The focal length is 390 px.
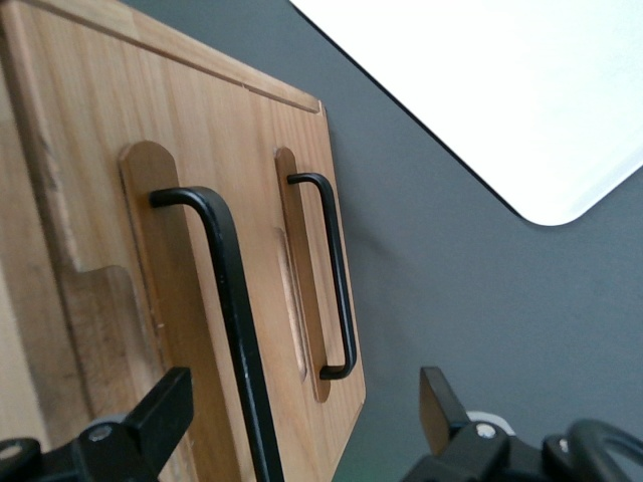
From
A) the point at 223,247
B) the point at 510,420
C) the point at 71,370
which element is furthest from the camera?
the point at 510,420

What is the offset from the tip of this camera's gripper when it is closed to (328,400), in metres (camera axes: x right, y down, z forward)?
(0.011, 0.085, 0.180)

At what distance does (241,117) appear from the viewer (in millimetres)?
246

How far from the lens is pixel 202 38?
0.444m

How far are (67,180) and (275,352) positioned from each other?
167mm

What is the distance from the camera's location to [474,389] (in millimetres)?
413

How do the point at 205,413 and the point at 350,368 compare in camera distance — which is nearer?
the point at 205,413

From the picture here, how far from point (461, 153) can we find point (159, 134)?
288 mm

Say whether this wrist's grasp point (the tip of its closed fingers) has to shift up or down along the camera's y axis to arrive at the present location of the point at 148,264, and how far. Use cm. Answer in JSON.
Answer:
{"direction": "up", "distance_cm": 4.4}

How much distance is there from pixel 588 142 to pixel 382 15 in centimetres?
22.3

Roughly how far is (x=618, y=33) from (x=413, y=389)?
15.24 inches

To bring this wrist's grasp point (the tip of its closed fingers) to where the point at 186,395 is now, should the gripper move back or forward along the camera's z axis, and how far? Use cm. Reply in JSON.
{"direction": "back", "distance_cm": 1.9}

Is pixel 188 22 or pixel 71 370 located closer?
pixel 71 370

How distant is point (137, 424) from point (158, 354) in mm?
55

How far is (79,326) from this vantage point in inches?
5.09

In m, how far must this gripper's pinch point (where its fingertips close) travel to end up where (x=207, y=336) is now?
0.057

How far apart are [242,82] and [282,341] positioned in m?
0.176

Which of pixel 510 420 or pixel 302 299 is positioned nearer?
pixel 302 299

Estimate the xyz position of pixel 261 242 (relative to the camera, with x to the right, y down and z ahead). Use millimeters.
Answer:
(-42, 1, 255)

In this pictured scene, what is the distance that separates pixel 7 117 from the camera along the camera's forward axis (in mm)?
117

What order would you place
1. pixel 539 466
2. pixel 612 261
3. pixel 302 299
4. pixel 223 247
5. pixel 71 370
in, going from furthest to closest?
pixel 612 261, pixel 302 299, pixel 223 247, pixel 71 370, pixel 539 466

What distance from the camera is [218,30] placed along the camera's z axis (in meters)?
0.436

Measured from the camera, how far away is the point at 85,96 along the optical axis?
0.459 ft

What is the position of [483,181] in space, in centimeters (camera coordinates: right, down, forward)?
(15.2, -5.8, 37.1)

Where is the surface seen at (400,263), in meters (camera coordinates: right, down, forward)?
(0.080, 0.024, 0.415)

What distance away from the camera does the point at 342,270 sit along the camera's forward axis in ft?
0.997

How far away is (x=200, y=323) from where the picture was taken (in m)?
0.181
